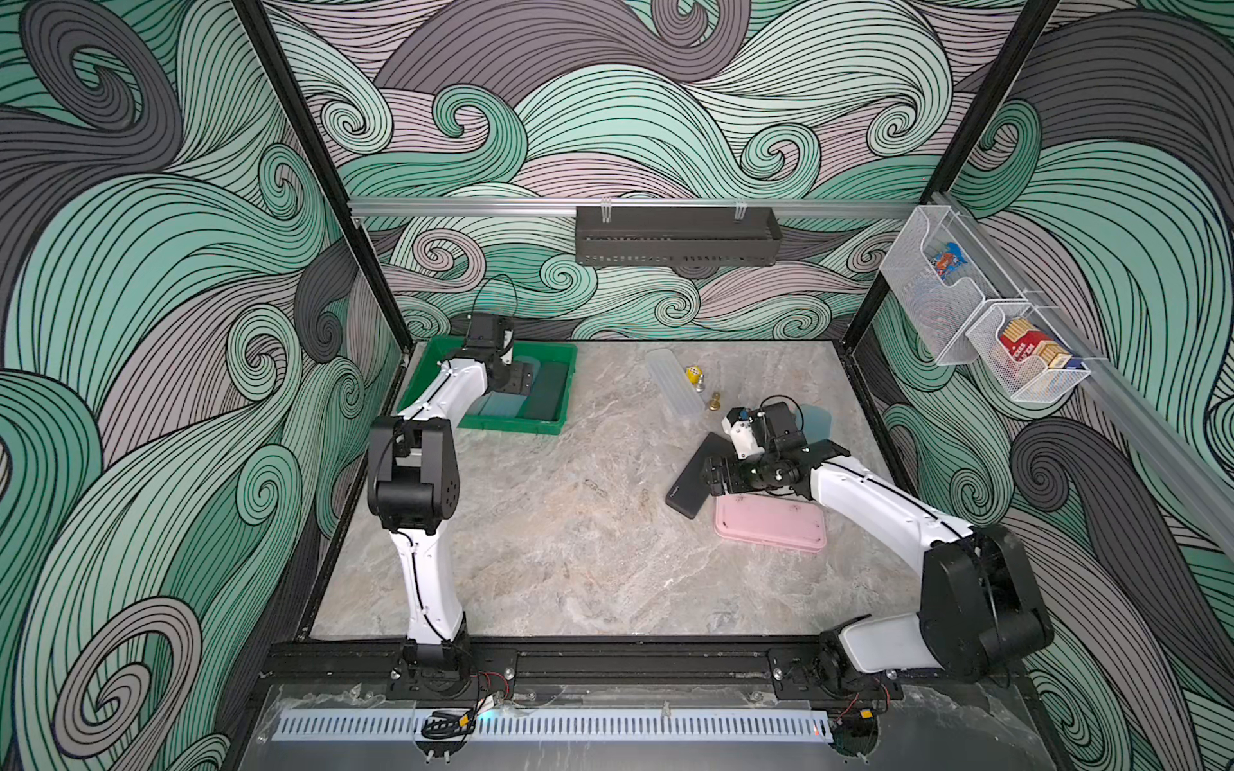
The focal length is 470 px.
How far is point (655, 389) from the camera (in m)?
1.137
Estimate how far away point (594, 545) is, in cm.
89.0
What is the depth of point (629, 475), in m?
0.991
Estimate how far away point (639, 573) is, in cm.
85.8
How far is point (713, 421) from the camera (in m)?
1.084
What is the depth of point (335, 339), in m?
0.965
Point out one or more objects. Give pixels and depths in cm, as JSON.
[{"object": "black pencil case", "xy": [700, 478], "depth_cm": 87.1}, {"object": "upright clear pencil case", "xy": [673, 380], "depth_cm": 113.6}]
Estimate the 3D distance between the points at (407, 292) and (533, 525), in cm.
66.0
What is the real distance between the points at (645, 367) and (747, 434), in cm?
40.7
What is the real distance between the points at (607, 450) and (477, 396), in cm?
39.6
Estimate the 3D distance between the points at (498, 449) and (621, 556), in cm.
35.5
